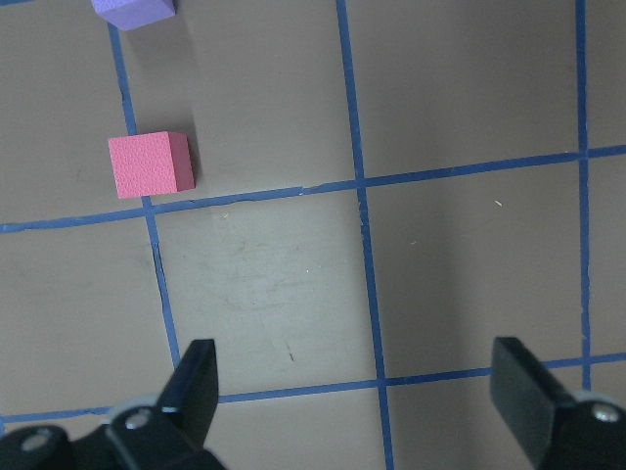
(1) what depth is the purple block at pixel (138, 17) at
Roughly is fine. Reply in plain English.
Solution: 45 cm or so.
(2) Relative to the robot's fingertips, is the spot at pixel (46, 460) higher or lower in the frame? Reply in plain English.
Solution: The spot at pixel (46, 460) is lower in the frame.
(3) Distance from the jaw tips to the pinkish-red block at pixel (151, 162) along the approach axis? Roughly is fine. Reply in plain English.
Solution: Something like 30 cm.
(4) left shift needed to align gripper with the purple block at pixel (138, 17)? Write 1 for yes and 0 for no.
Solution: 1
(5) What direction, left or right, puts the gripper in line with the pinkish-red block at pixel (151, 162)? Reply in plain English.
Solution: The answer is left.
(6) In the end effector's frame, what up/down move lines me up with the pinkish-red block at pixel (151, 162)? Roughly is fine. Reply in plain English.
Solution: You'd move 5 cm up.
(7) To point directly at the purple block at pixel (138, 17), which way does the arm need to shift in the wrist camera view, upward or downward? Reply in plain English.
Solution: Move the hand up.
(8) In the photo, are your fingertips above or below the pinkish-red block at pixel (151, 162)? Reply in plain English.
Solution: In the photo, the fingertips are below the pinkish-red block at pixel (151, 162).
